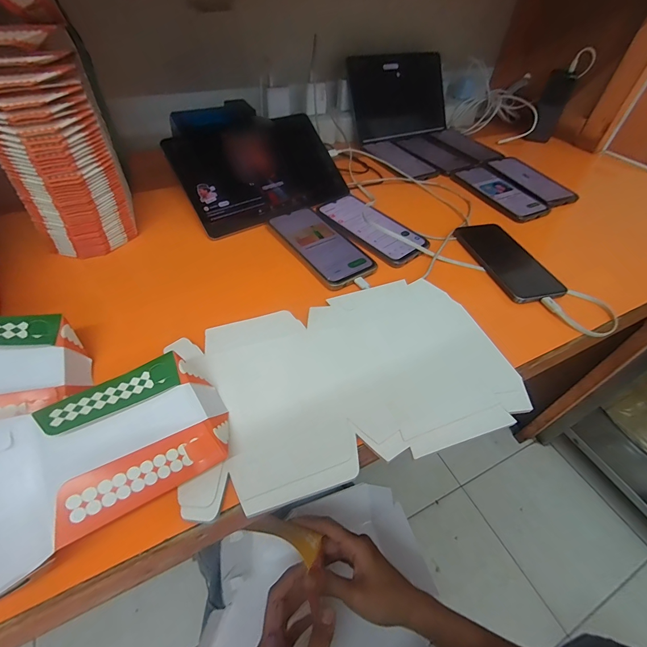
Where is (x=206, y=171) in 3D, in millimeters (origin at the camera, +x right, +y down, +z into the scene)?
(-171, -221, 481)

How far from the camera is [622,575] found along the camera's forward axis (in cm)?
88.8

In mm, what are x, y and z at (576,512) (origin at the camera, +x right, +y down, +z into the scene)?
(760, 567, 997)

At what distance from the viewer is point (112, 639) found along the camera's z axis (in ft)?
2.612

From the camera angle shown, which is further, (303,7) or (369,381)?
(303,7)

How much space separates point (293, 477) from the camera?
10.52 inches

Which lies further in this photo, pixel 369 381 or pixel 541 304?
pixel 541 304

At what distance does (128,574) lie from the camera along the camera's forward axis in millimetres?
246

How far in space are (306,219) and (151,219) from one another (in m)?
0.227

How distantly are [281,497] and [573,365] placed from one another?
3.228 ft

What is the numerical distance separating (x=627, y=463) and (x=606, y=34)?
1.117 m

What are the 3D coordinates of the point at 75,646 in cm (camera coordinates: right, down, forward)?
(-58.7, 76.4, 77.6)

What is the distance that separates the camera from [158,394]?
27.0 centimetres

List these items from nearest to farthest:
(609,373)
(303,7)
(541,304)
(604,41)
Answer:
1. (541,304)
2. (303,7)
3. (604,41)
4. (609,373)

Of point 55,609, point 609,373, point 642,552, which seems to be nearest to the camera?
point 55,609

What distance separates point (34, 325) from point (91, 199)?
0.180 metres

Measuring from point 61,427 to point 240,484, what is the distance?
0.452 feet

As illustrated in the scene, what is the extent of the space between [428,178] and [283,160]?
0.275m

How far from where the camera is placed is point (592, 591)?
86.6cm

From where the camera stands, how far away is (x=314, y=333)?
363mm

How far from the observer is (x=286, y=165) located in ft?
1.721

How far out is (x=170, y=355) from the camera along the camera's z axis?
0.959 feet

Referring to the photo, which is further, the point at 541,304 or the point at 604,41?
the point at 604,41
